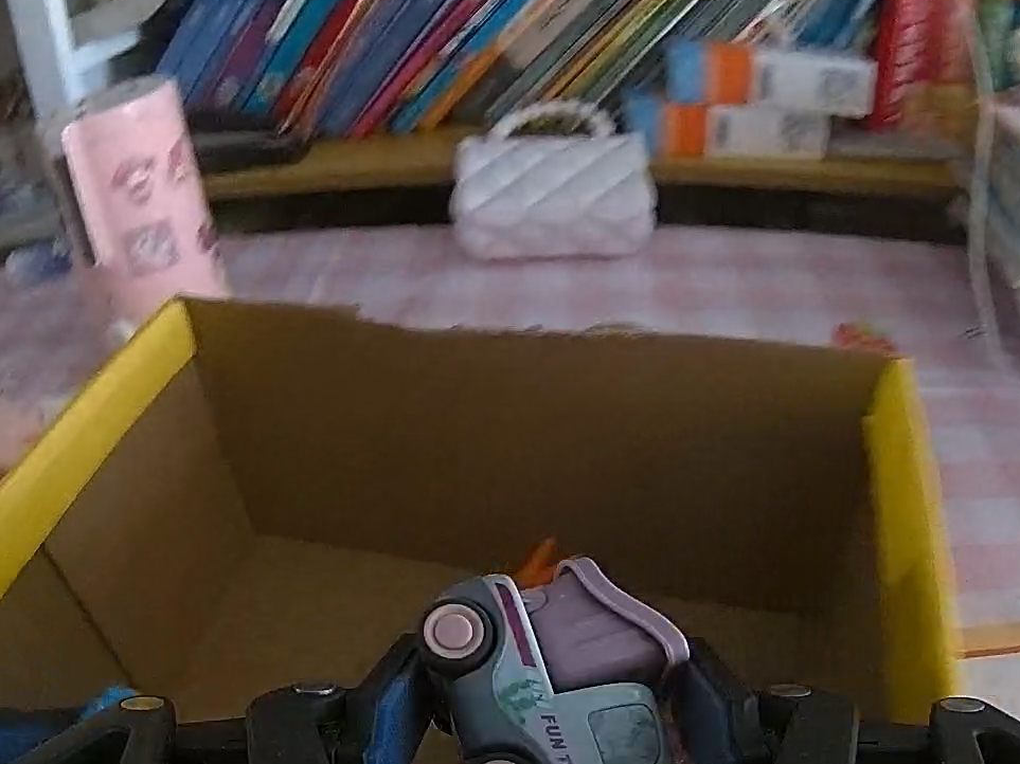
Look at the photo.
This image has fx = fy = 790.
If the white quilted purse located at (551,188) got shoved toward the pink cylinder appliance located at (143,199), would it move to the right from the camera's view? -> no
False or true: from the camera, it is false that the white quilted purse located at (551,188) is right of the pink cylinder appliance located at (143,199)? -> false
